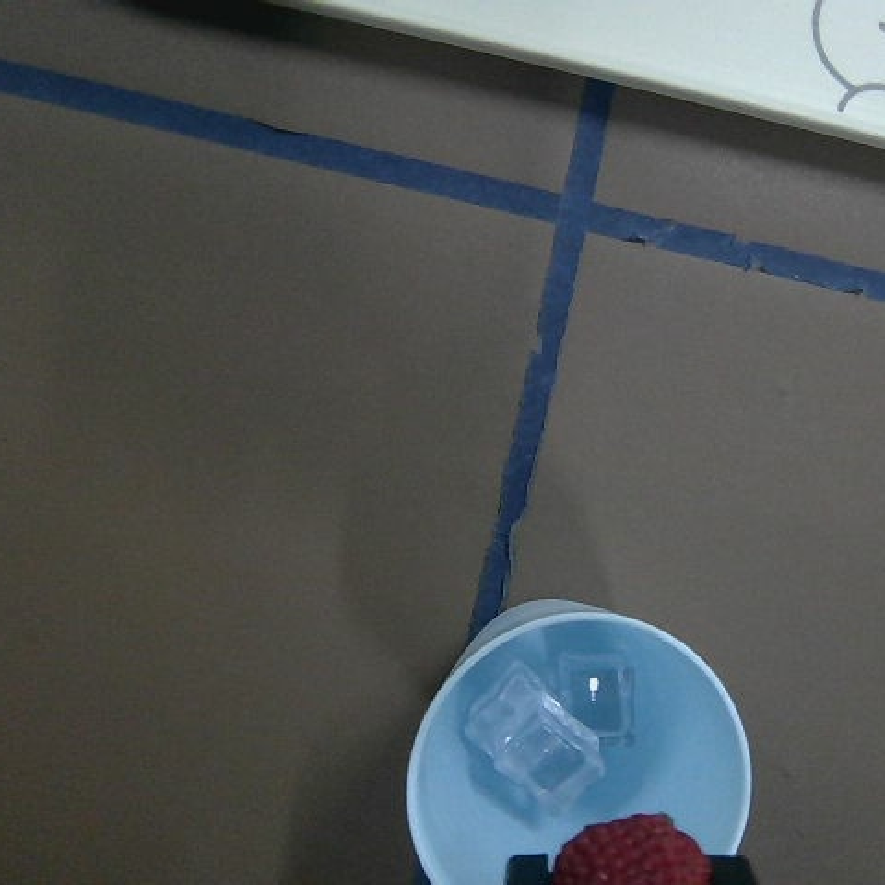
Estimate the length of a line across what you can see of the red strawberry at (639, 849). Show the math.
Actual span ≈ 2.4 cm
Edge pixels: (563, 849), (699, 849)
Span in the image = 699 - 563 = 136 px
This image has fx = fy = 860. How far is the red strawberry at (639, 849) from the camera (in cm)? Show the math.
Distance from the camera = focal length · actual span / span in the image = 860 · 2.4 / 136 = 15.2 cm
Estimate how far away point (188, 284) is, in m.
0.26
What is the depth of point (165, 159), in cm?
25.9
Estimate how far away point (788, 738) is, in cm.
27.9
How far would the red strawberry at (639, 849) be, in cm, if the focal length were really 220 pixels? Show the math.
Distance from the camera = focal length · actual span / span in the image = 220 · 2.4 / 136 = 3.9 cm
